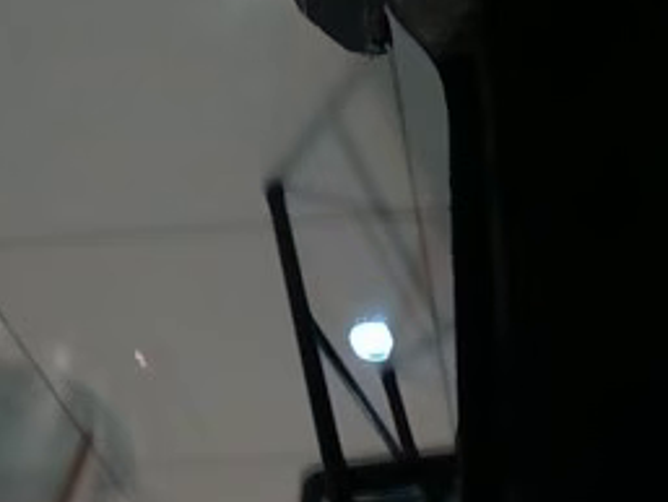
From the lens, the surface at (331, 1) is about 80 millimetres away.
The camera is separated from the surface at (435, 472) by 1011 millimetres.
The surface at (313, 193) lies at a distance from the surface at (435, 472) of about 370 millimetres.
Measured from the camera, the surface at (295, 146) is 1157 millimetres away.
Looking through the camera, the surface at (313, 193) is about 1217 millimetres away.
